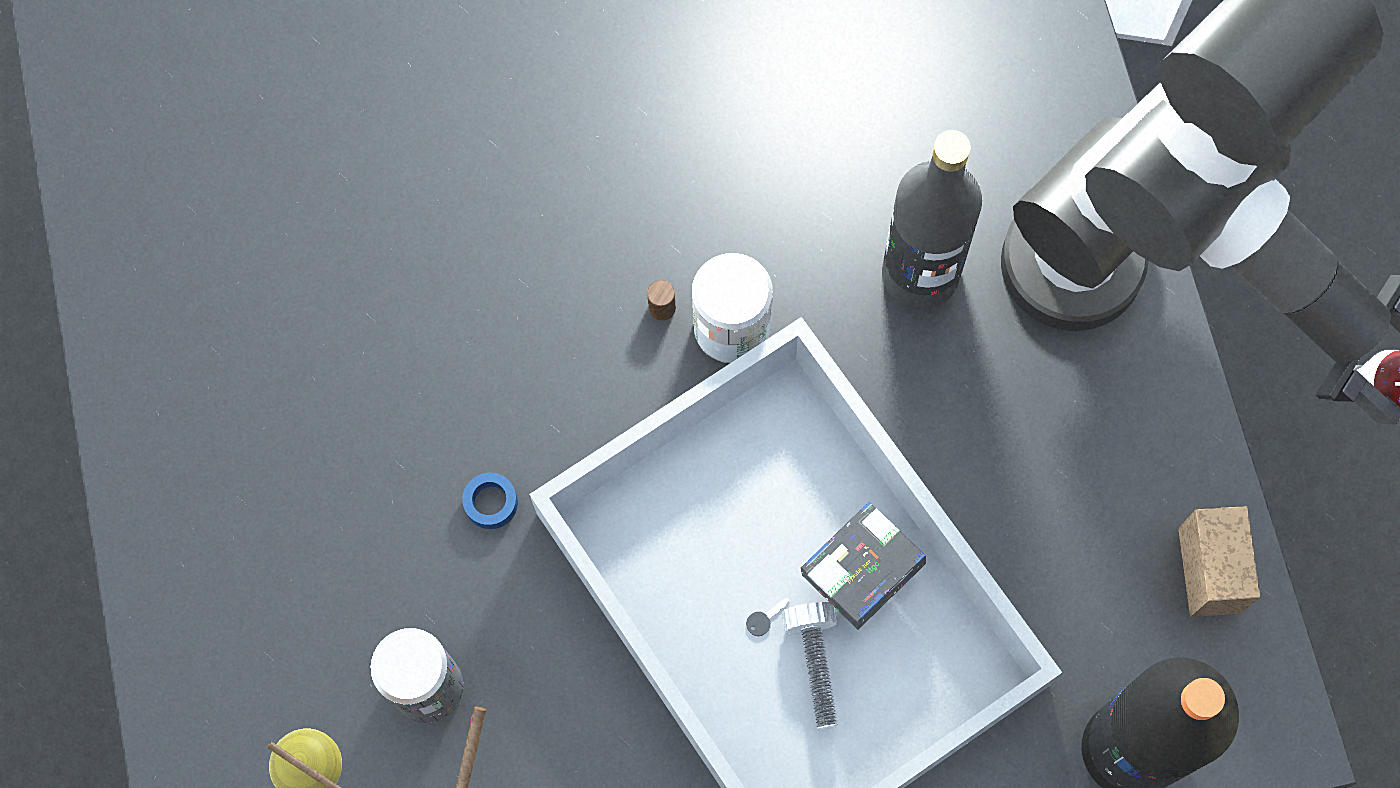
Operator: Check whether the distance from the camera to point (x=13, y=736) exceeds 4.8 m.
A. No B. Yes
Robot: A.
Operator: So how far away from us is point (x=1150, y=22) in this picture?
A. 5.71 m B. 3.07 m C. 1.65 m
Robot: B.
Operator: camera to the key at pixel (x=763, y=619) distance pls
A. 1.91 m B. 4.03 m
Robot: A.
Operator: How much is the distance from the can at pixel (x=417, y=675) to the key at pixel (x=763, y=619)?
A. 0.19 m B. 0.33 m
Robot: B.
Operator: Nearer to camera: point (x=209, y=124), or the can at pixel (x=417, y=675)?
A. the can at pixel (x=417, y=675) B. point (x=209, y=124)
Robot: A.
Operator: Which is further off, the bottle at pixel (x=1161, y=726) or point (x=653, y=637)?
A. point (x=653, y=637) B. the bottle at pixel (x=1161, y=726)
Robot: A.
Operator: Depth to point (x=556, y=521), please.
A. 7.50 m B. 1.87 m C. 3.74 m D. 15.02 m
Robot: B.
